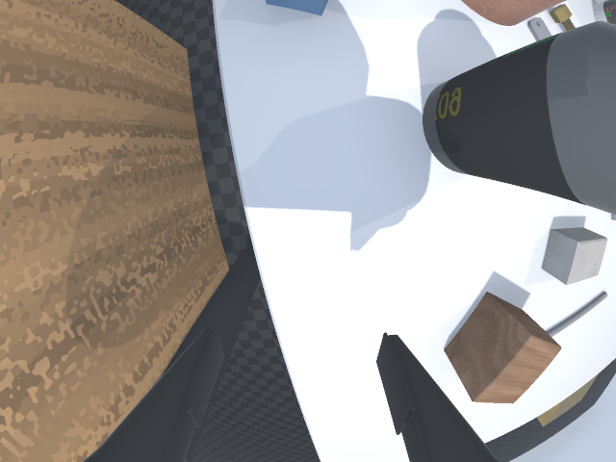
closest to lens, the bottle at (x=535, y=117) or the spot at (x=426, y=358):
the bottle at (x=535, y=117)
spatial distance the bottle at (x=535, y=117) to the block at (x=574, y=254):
14 centimetres
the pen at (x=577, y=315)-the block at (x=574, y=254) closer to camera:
the block
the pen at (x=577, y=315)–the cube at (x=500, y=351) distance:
16 centimetres
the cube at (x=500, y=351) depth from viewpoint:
11 centimetres
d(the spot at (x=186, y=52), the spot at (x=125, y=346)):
96 centimetres
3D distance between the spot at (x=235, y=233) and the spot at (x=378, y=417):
85 centimetres
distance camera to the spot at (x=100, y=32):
31 centimetres
